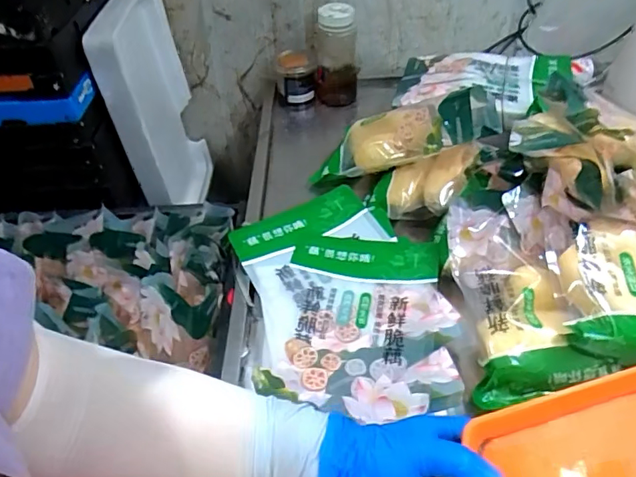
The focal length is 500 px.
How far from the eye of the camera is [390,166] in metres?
0.789

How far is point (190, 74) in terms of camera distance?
44.69 inches

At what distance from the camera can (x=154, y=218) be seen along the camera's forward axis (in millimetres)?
803

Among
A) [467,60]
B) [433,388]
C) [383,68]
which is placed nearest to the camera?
[433,388]

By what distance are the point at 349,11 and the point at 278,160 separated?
315 mm

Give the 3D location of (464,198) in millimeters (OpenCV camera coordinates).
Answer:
(202, -56, 688)

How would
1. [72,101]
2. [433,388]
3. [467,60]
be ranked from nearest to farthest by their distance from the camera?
1. [433,388]
2. [72,101]
3. [467,60]

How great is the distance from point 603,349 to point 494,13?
78.7cm

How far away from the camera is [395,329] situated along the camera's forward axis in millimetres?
614

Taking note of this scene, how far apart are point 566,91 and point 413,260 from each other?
1.205 ft

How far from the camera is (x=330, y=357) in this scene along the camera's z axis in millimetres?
590

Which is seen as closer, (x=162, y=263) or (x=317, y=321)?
(x=317, y=321)

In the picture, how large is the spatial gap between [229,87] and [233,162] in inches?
8.15

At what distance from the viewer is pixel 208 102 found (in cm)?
117.3

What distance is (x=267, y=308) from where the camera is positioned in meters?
0.642

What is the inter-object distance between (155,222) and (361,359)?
0.410 metres

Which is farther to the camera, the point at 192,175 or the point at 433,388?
the point at 192,175

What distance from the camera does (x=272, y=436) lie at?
0.362 metres

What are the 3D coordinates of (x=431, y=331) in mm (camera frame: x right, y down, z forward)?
(136, 111, 605)

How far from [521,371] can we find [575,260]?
14.2 centimetres

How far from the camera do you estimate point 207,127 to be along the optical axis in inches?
47.04

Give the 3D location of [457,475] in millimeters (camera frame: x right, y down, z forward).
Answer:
(93, 158, 338)
